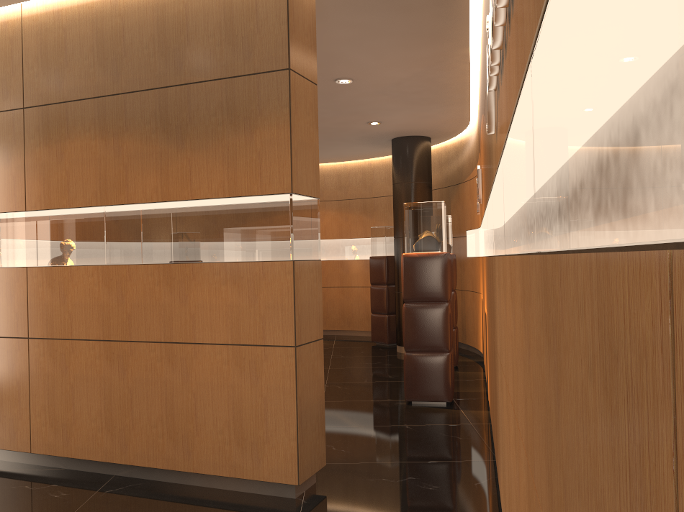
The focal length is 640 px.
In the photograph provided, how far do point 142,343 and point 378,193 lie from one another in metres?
8.02

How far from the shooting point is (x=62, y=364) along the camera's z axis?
177 inches

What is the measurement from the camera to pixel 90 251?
441cm

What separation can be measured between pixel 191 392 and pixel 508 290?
2529 millimetres

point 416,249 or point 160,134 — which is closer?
point 160,134

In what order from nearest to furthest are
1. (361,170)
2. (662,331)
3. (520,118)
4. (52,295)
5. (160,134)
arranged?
(662,331) → (520,118) → (160,134) → (52,295) → (361,170)

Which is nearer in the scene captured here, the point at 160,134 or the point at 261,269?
the point at 261,269

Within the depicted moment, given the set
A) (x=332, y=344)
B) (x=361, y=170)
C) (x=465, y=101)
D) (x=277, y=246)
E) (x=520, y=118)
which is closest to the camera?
(x=520, y=118)

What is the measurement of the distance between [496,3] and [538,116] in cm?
68

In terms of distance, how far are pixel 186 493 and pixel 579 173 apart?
12.5ft

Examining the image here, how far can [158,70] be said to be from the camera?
13.7 feet

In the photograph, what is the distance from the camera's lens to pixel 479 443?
4936mm

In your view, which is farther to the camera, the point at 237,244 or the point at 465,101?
the point at 465,101

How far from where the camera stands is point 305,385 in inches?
154

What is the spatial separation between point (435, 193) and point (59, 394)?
293 inches

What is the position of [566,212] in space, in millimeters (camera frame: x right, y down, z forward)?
(312, -61, 886)

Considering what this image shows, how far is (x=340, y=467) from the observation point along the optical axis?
14.6 ft

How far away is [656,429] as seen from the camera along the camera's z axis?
0.45 metres

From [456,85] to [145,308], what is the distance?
14.1 ft

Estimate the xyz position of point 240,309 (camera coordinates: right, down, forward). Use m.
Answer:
(-0.63, 0.33, 3.96)

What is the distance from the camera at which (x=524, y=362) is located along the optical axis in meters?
1.62

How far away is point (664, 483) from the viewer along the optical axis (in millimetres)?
435

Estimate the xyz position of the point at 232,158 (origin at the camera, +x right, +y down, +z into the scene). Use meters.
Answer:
(-0.68, -0.61, 3.97)
